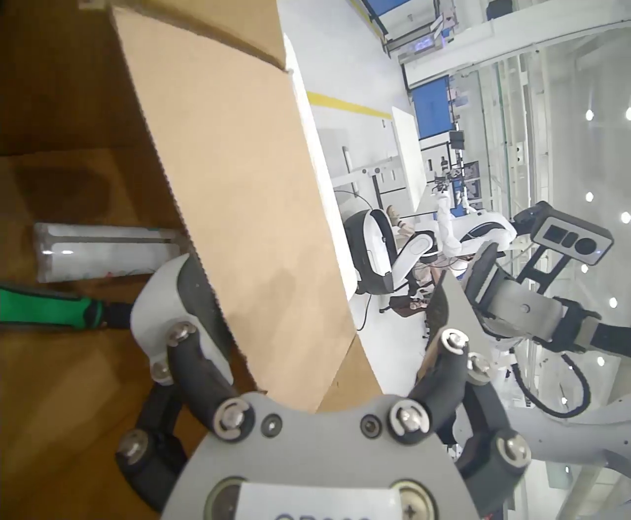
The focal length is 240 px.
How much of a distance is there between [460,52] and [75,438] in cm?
656.8

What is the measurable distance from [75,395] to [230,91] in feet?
0.773

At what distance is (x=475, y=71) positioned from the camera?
15.732 feet

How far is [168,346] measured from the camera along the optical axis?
0.229 ft

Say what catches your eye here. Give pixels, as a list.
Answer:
- clear tube (97, 258)

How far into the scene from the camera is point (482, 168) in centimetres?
548.5

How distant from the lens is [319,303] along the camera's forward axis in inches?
7.12

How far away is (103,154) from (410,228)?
7.975 feet

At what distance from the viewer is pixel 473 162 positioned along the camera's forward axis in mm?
5452

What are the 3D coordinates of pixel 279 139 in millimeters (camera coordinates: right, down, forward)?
(-28, -81, 156)

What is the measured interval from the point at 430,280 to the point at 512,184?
493.3 cm

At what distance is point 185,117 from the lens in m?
0.097

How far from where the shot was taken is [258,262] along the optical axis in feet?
0.418

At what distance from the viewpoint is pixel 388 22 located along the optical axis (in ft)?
11.952

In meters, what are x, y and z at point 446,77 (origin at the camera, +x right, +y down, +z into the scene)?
(2.774, -4.064, 4.981)

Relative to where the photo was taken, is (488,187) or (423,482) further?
(488,187)

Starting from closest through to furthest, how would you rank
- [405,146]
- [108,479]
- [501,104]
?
1. [108,479]
2. [405,146]
3. [501,104]
